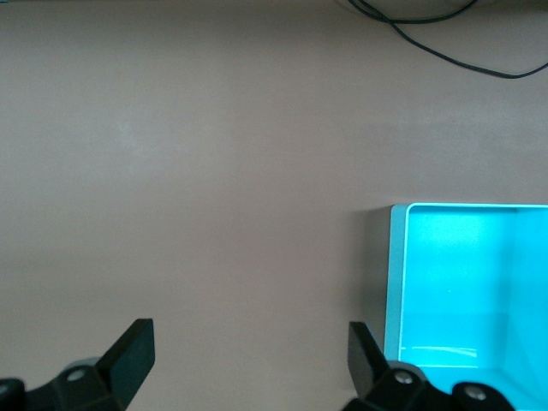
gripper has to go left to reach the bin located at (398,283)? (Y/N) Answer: N.
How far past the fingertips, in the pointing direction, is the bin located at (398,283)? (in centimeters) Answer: 34.4 cm.
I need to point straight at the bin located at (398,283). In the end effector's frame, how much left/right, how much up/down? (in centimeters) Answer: Right: 20.6 cm, down: 10.2 cm.
